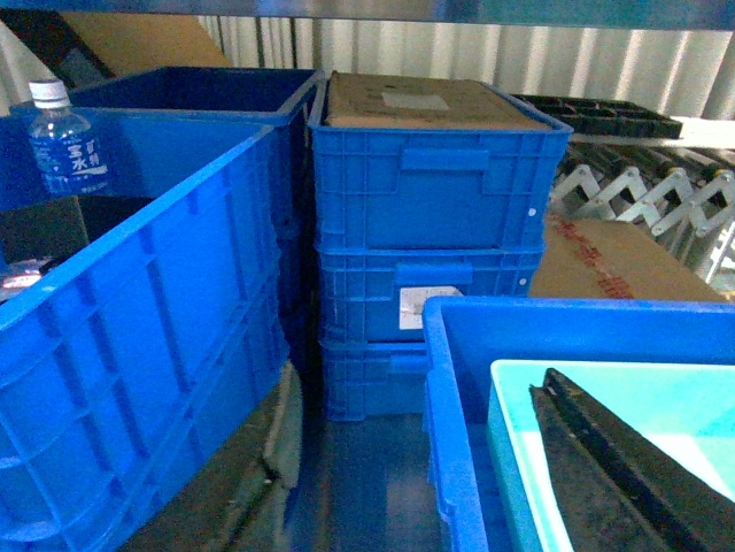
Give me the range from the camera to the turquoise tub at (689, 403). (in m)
Approximately 0.514m
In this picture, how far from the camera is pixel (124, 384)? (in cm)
Approximately 28.4cm
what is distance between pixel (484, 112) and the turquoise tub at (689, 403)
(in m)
Approximately 0.449m
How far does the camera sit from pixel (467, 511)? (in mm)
Approximately 277mm
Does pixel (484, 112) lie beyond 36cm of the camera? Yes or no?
Yes
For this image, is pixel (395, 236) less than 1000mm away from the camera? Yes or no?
Yes
